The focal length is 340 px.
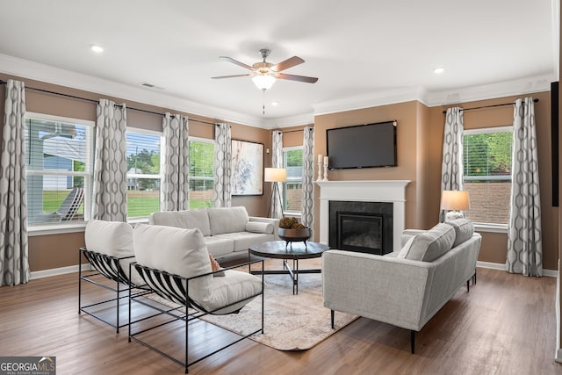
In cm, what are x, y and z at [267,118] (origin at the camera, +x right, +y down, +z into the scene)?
(-32, -162, 812)

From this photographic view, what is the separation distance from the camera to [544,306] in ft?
12.0

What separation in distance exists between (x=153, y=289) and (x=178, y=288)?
49 centimetres

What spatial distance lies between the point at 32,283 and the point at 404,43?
5406 millimetres

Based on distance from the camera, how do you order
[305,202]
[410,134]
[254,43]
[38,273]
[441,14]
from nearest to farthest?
[441,14] < [254,43] < [38,273] < [410,134] < [305,202]

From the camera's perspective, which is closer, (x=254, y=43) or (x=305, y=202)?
(x=254, y=43)

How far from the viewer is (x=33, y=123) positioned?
184 inches

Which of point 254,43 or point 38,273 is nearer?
point 254,43

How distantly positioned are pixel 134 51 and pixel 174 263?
2.96 metres

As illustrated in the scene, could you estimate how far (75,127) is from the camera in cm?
506

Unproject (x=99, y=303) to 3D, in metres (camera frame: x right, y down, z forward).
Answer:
(-1.85, 1.19, 3.50)

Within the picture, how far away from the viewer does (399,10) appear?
124 inches

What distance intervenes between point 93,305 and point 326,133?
4.73 m

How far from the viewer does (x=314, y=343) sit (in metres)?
2.72

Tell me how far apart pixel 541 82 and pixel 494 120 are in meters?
0.75

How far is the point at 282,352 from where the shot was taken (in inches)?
102

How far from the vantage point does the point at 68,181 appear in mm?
5016

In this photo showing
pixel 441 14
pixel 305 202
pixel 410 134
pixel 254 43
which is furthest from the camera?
pixel 305 202

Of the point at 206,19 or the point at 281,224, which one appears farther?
the point at 281,224

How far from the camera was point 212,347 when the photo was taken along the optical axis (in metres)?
2.68

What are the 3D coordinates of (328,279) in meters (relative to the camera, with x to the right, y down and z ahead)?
(0.42, 0.81, 3.00)

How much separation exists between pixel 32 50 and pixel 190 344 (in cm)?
396

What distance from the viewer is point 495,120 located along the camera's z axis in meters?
5.39
